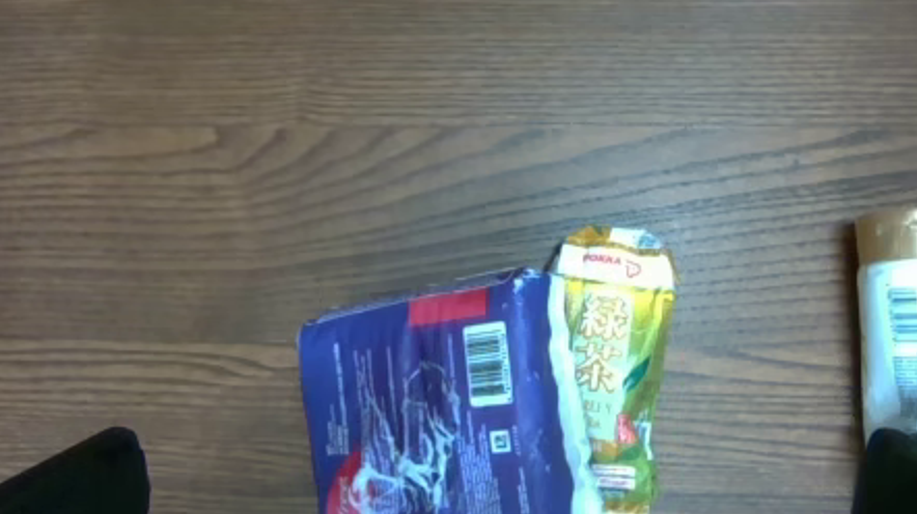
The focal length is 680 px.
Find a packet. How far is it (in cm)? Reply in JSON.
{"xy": [613, 262], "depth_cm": 32.7}
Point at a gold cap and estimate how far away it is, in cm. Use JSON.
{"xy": [911, 231], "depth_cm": 32.9}
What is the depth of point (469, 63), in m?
0.39
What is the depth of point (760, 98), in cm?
37.4
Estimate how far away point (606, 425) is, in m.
0.30
